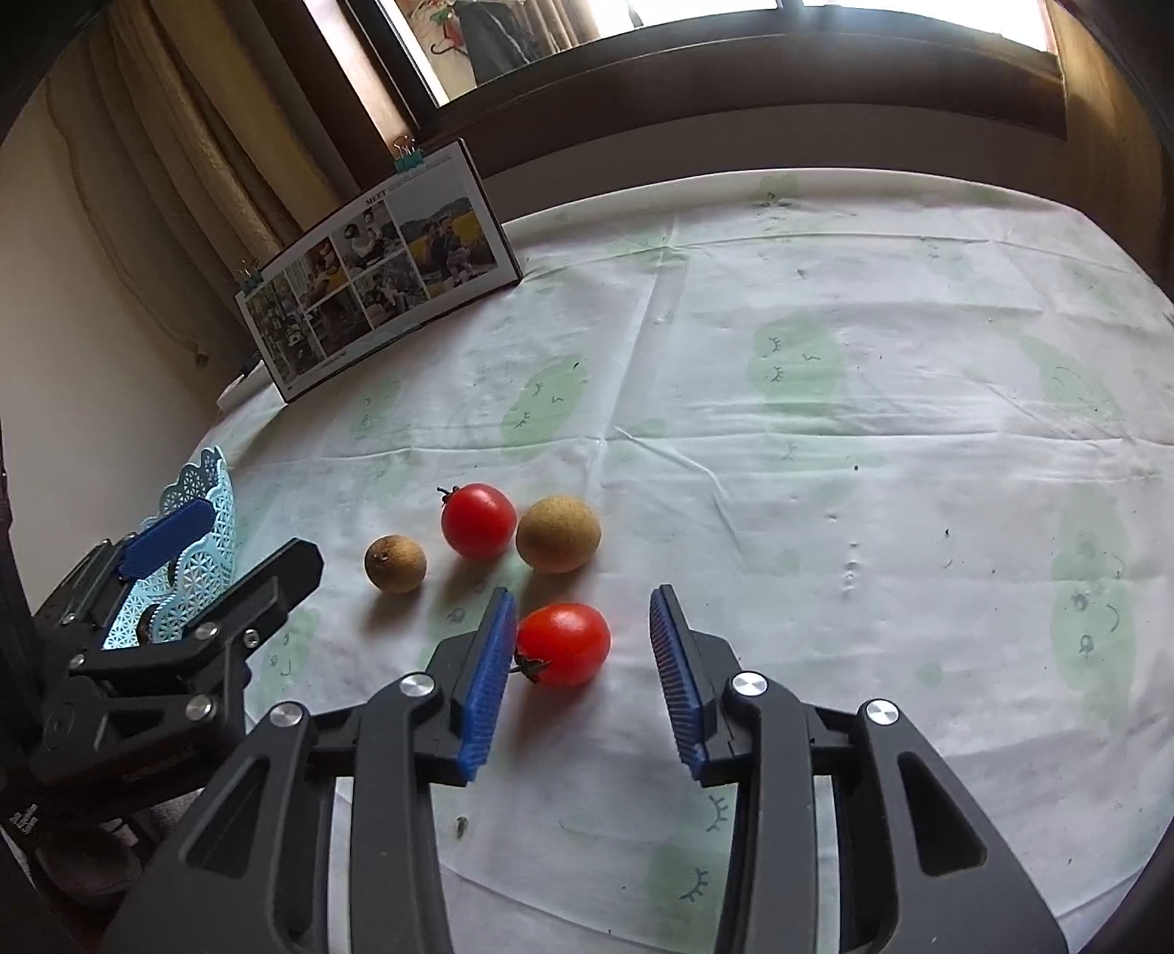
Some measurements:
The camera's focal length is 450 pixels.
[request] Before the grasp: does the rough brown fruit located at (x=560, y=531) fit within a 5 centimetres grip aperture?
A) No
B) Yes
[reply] B
